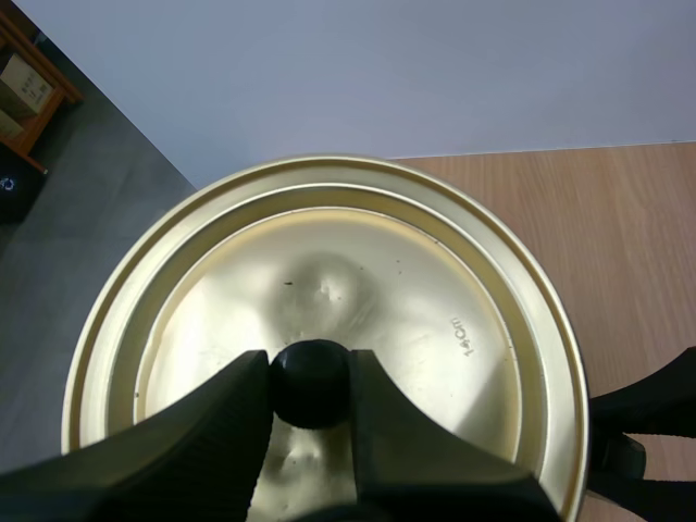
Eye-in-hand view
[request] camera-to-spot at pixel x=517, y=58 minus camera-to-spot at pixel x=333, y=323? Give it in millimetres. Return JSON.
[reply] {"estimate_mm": 225}
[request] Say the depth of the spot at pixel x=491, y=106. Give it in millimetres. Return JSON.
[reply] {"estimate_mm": 426}
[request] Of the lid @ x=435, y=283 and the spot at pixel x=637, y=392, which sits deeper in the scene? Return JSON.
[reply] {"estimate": "spot at pixel x=637, y=392"}
